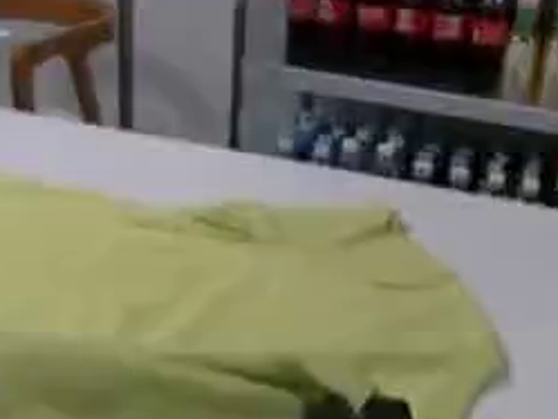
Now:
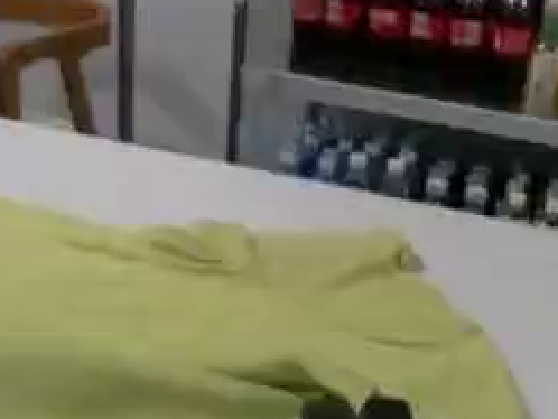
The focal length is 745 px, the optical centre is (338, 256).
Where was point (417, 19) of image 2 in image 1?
[403, 14]
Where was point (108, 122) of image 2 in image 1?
[111, 113]
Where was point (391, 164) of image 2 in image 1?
[380, 148]
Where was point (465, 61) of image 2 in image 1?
[446, 52]
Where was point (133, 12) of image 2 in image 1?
[133, 11]
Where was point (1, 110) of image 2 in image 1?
[19, 106]
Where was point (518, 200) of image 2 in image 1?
[498, 179]
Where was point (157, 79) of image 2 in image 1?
[157, 73]
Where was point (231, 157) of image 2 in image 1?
[235, 144]
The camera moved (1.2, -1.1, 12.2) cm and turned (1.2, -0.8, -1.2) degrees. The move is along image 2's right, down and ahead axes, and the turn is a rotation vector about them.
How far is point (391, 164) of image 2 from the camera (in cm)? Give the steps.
Same point in image 1: (380, 148)
Lens distortion: small
Without the rotation = (380, 148) rotated by (-1.2, 0.8, 1.2) degrees = (392, 165)
Disparity in x = 392 − 391 = 1 px, too small to triangulate
Depth by eye ≈ 137.5 cm
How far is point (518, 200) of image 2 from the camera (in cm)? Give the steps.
Same point in image 1: (498, 179)
Lens distortion: small
Without the rotation = (498, 179) rotated by (-1.2, 0.8, 1.2) degrees = (510, 198)
Disparity in x = 510 − 518 = -8 px, too small to triangulate
Depth by eye ≈ 132.5 cm
